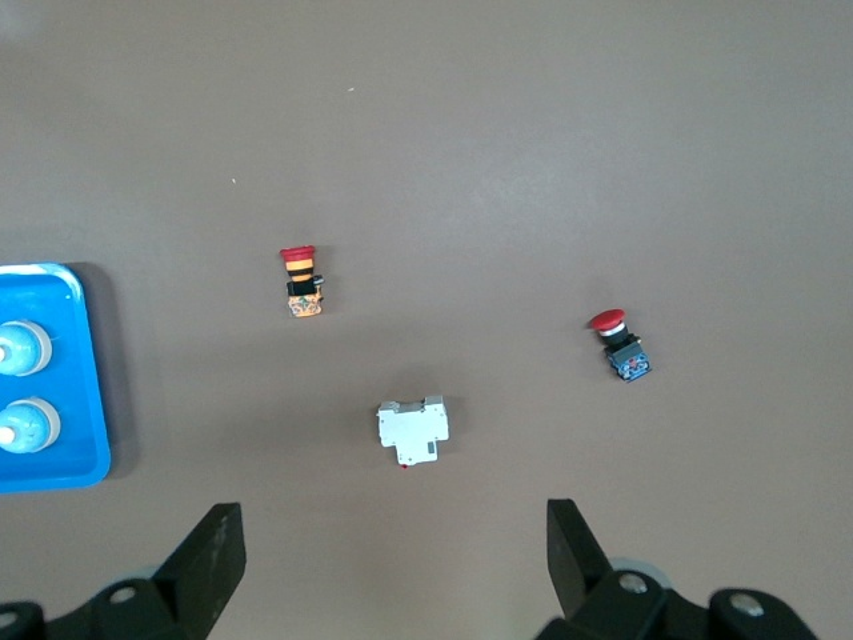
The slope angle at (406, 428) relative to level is 1°.
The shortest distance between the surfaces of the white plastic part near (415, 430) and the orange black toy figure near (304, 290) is 4.9 in.
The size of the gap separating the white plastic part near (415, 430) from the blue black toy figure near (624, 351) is 7.4 in.
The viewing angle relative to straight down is 8°.
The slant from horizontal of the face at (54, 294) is 1°.
